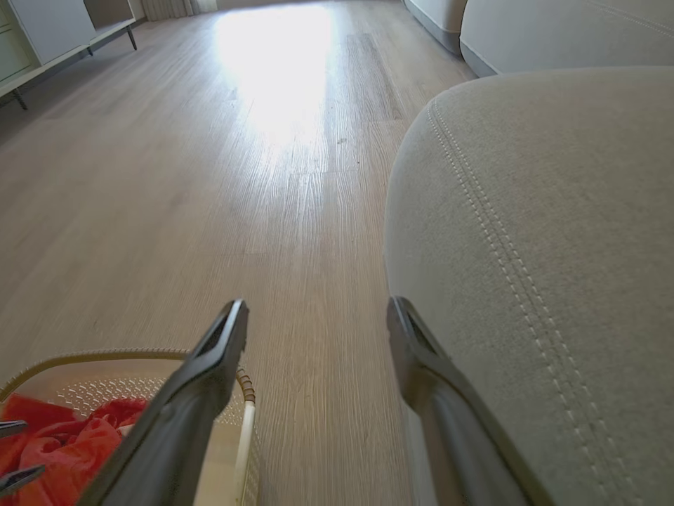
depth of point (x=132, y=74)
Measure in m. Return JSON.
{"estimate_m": 1.590}
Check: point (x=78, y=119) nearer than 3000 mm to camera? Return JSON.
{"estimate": true}
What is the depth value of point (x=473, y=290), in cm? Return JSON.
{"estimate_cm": 22.5}
